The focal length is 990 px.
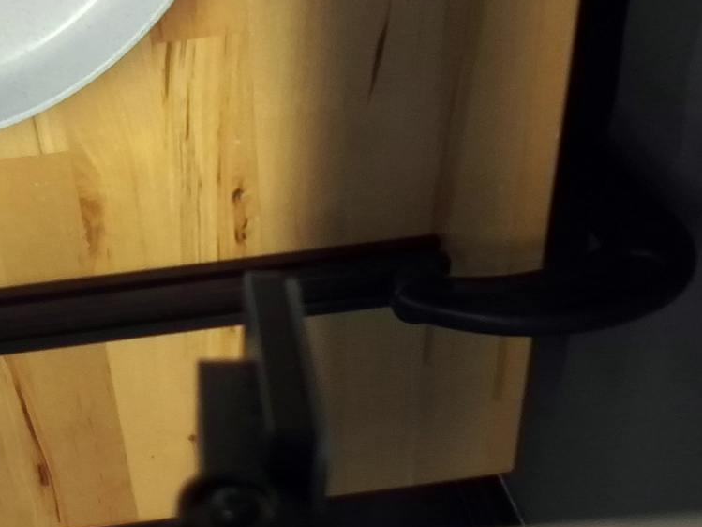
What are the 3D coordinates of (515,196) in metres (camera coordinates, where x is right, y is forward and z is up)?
(0.065, 0.426, 0.027)

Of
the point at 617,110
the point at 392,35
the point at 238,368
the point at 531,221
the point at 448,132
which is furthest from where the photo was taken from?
the point at 617,110

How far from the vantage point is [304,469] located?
10.8cm

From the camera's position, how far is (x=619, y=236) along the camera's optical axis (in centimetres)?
44.0

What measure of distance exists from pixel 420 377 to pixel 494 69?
0.15 meters

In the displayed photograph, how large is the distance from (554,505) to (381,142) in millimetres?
320

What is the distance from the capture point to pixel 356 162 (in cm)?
39.9

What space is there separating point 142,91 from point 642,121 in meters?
0.25

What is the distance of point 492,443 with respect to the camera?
505 millimetres

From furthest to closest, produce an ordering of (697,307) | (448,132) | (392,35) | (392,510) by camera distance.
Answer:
(392,510) > (697,307) > (448,132) > (392,35)

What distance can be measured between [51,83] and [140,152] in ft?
0.16

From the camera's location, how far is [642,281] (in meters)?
0.41

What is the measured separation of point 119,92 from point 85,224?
2.25 inches

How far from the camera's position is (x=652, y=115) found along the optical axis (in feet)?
1.62

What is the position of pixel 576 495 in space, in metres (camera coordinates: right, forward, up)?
(0.129, 0.603, -0.136)

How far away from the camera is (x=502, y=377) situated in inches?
18.93

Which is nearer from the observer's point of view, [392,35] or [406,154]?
[392,35]

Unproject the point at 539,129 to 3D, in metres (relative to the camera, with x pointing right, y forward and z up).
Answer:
(0.071, 0.410, 0.051)

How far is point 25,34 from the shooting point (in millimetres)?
338

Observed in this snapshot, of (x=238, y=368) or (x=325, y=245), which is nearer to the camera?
(x=238, y=368)

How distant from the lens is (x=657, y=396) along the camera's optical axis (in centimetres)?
51.8

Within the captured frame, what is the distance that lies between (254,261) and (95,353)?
0.270 feet

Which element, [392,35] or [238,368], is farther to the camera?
[392,35]
